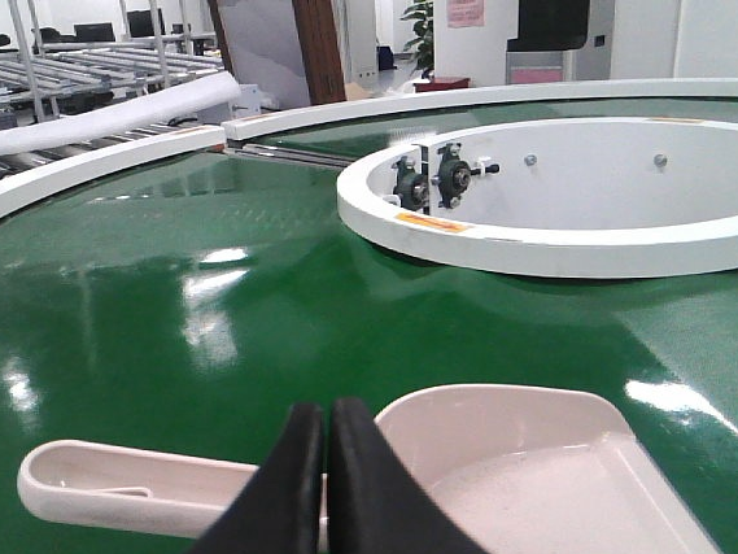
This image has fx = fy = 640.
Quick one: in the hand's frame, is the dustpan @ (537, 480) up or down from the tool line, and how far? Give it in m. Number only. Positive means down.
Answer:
0.146
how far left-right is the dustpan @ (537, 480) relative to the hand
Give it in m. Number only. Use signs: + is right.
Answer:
0.114
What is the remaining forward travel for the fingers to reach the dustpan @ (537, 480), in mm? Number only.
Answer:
170
